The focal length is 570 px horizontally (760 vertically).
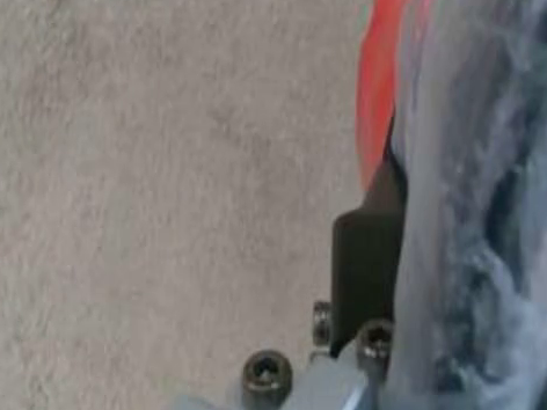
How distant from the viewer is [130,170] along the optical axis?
1.417 feet

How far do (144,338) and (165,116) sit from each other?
12.2 centimetres

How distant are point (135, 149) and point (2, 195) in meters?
0.094

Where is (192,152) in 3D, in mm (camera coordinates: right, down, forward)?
(-58, -29, 433)

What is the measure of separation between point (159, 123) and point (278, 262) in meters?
0.117

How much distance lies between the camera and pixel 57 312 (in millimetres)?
424

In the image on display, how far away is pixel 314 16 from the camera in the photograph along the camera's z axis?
440mm

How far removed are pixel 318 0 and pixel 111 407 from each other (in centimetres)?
27.1

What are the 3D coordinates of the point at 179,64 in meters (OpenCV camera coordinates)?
(-0.069, -0.079, 0.438)

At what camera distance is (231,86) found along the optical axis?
43.7cm

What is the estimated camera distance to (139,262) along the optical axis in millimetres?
426

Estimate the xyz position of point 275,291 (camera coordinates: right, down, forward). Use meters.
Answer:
(0.002, 0.048, 0.424)

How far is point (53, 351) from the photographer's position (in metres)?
0.422

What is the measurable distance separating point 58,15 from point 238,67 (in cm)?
13.4

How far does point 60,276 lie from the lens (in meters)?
0.426

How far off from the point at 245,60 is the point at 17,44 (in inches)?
6.46

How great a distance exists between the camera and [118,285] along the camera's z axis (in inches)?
16.74

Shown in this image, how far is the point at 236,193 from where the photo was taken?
1.411ft
